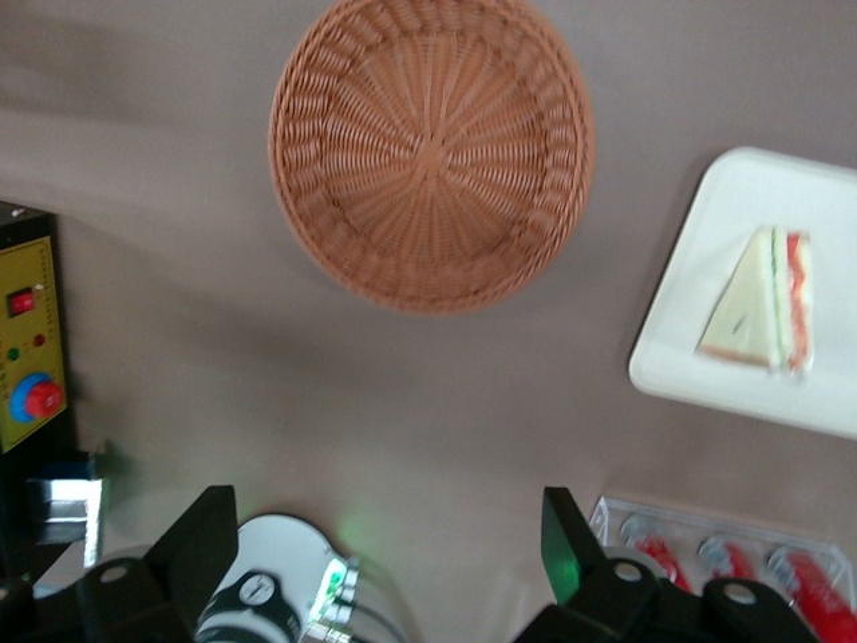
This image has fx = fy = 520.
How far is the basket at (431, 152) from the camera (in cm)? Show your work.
Real size ≈ 29.4 cm
Edge pixels: (268, 157), (595, 157)
Size in pixels = 595 − 268 = 327 px
Depth = focal length × real size ÷ size in pixels = 520 × 29.4 ÷ 327 = 46.8 cm
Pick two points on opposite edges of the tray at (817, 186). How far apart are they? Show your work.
Real size ≈ 27.9 cm
Edge pixels: (739, 413), (796, 158)
Size in pixels = √((796 − 739)² + (413 − 158)²) = 261 px
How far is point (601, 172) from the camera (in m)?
0.508
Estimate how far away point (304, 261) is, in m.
0.574
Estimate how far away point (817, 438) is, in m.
0.604
